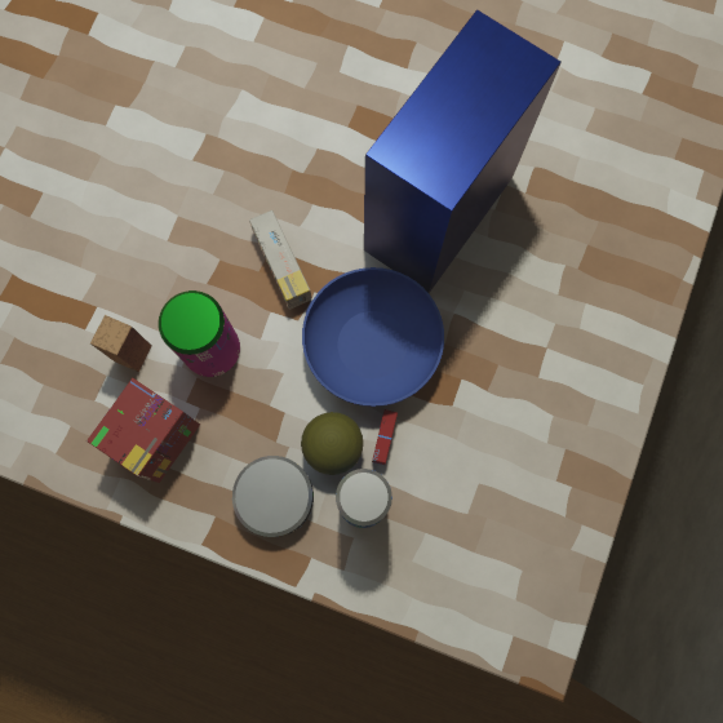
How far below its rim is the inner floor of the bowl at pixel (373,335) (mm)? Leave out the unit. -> 43
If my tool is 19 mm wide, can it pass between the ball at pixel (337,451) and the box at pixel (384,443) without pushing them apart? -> No
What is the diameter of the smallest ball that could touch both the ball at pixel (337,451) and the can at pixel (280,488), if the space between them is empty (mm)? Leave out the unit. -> 8
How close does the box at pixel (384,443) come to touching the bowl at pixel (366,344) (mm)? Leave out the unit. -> 5
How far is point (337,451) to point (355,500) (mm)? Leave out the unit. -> 90
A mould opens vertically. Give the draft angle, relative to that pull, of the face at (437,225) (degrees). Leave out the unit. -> 0
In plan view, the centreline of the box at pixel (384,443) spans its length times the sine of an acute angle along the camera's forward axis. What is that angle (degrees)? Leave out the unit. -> 76
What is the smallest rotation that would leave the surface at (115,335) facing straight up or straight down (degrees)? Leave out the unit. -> 0
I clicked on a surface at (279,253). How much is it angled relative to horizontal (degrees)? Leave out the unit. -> 0
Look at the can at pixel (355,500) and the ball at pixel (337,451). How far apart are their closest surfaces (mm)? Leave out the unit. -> 10
